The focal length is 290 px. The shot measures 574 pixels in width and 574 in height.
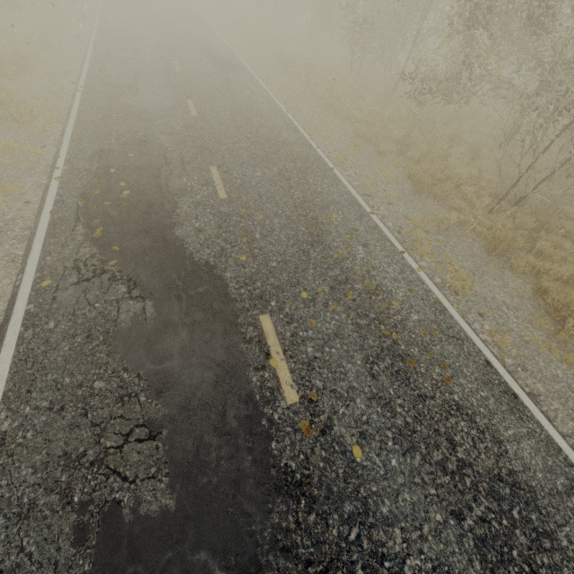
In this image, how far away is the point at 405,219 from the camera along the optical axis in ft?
25.5

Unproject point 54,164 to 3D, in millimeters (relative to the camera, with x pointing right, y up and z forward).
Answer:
(-5822, 3063, 7180)

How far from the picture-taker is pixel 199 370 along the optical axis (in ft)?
13.4

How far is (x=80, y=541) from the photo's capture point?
286cm

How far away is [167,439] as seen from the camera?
11.5ft

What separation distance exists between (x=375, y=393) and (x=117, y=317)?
4108mm

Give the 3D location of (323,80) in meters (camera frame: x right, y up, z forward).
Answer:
(1.82, 10.34, 14.36)

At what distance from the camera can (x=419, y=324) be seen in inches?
205

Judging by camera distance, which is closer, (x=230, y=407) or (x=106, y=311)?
(x=230, y=407)

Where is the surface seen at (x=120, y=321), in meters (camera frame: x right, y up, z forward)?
(-2.59, -0.54, 4.47)

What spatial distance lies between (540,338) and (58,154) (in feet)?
38.7

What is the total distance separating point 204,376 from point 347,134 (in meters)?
10.7

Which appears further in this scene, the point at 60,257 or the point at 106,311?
the point at 60,257

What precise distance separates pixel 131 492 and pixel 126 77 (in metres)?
14.3

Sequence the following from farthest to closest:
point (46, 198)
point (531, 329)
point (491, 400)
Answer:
point (46, 198), point (531, 329), point (491, 400)

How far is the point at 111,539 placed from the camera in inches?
114

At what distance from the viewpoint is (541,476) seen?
3803 mm

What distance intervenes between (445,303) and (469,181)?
5902 mm

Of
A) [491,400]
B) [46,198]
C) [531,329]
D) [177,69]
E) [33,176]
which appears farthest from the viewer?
[177,69]

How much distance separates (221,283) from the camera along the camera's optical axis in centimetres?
515

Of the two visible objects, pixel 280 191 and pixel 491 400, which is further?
pixel 280 191

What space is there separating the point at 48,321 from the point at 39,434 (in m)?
1.70

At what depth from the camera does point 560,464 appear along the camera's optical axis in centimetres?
397
